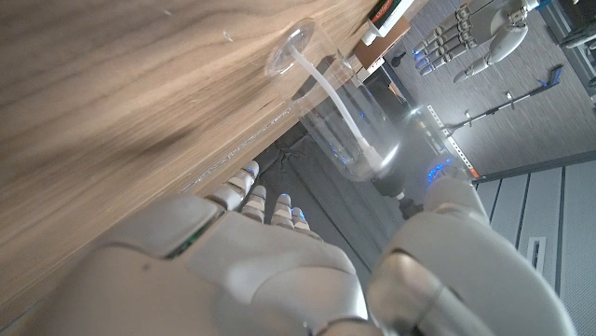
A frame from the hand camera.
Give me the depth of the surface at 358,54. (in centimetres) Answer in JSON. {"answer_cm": 45.8}
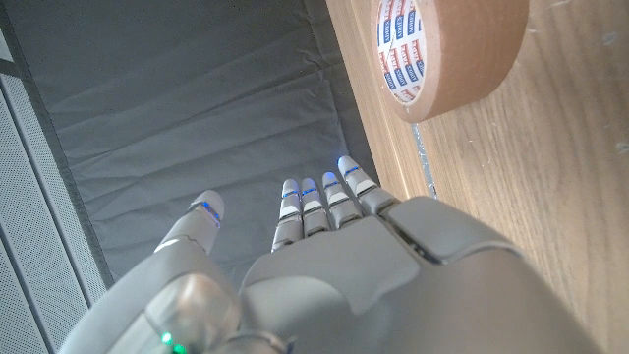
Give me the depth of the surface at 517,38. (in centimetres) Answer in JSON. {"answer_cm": 12.5}
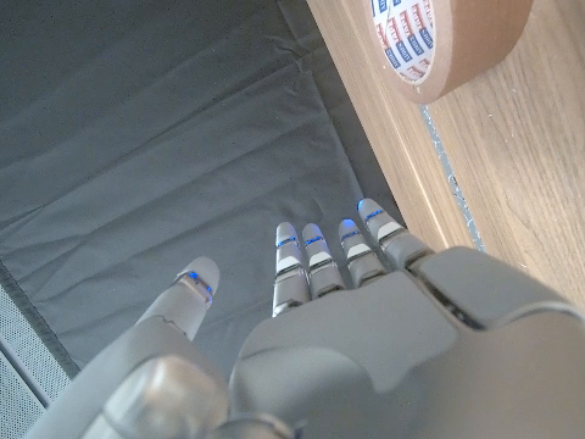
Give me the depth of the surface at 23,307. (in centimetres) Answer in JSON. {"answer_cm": 64.6}
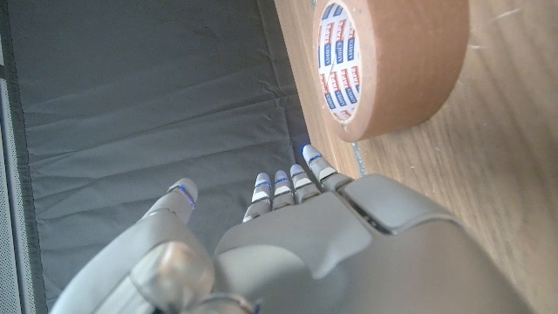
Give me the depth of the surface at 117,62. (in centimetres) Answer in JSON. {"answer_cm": 59.0}
